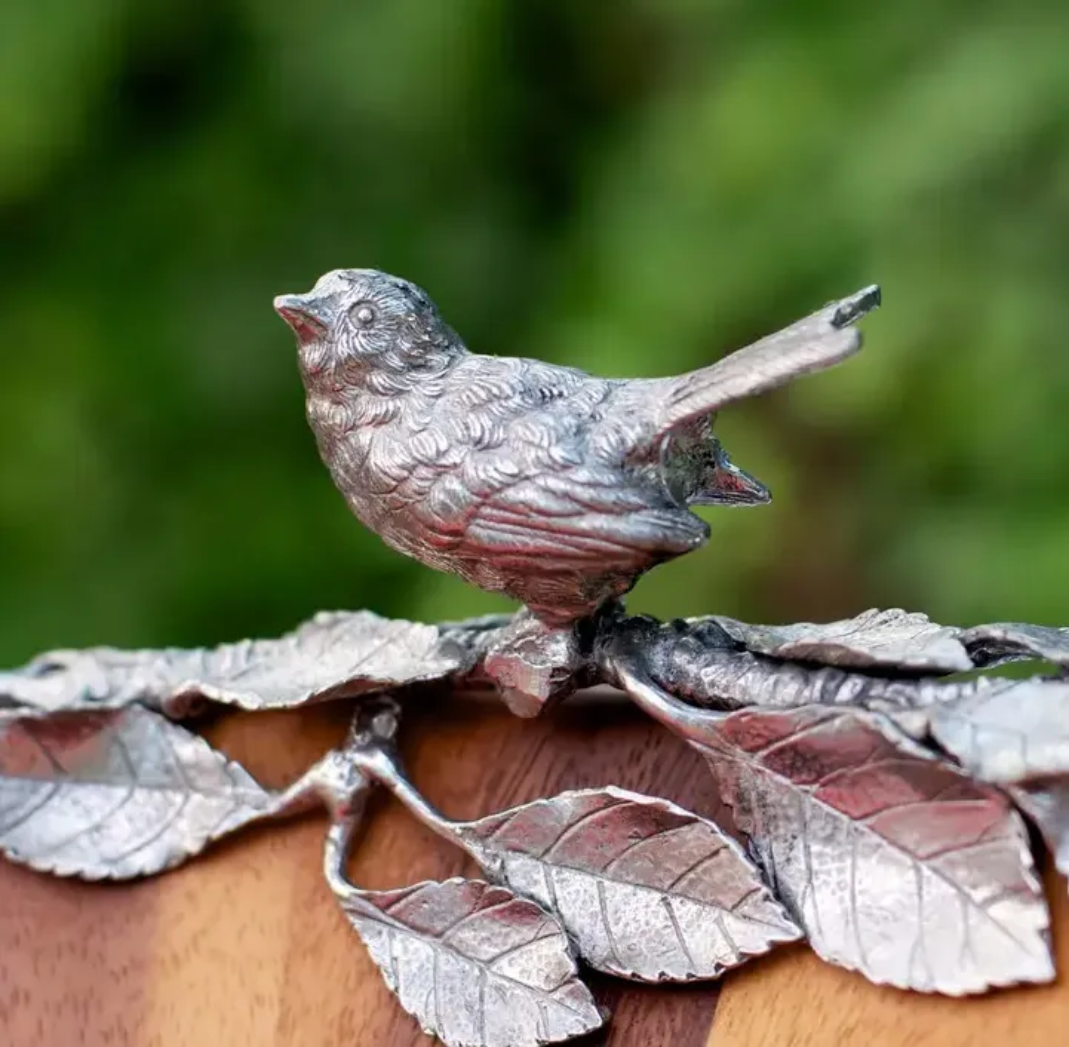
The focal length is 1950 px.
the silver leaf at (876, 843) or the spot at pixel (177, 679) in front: silver leaf at (876, 843)
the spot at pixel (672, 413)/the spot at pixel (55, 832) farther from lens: spot at pixel (55, 832)
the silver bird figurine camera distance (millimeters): 169
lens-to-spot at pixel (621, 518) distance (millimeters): 166
